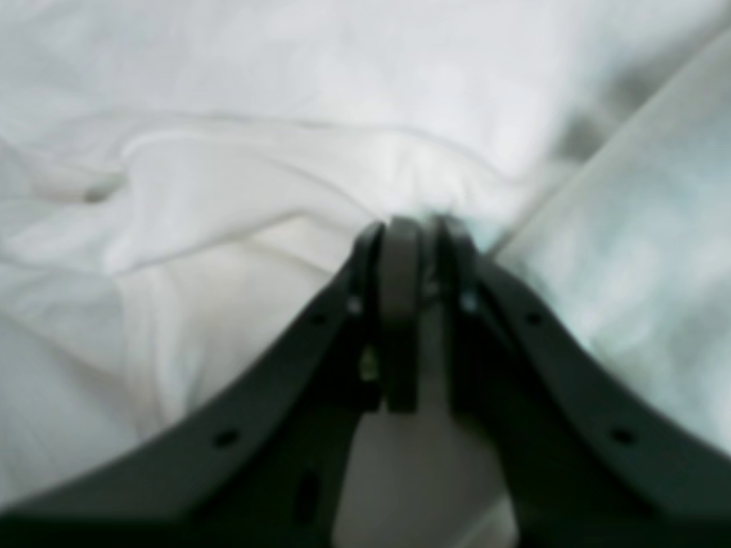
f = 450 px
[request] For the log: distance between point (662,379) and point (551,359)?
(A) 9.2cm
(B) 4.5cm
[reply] B
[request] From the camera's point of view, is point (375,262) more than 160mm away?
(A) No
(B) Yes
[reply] A
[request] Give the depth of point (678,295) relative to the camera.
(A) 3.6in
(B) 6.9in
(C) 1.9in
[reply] A
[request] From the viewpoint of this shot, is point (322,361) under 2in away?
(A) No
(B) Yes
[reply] A
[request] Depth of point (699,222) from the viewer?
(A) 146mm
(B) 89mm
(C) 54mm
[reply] B
